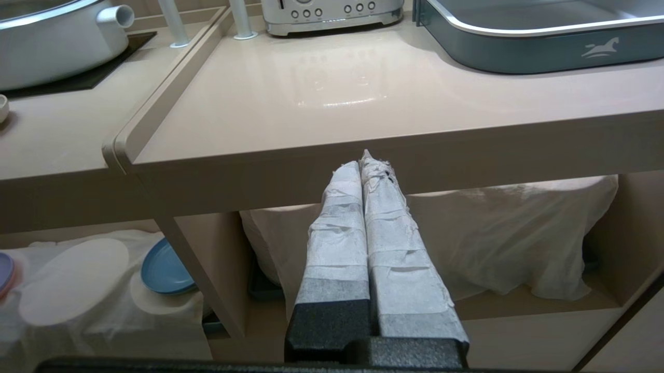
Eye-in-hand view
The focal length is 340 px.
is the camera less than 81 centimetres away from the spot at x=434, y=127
yes
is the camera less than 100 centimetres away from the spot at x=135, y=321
yes
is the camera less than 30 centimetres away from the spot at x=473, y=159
no
